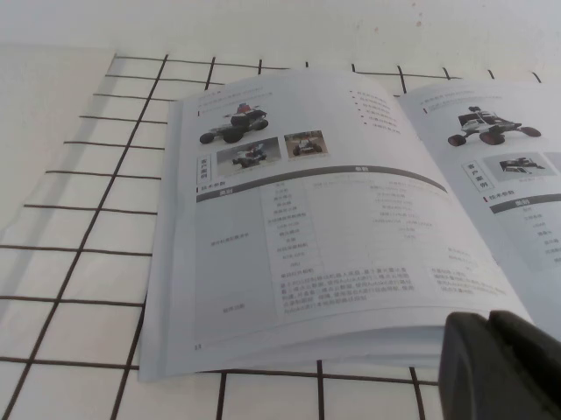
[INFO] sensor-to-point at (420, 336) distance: 0.29 metres
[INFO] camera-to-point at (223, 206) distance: 0.37 metres
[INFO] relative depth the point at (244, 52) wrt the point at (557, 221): 0.19 metres
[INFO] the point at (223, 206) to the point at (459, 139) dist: 0.22 metres
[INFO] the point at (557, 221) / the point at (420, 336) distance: 0.16 metres
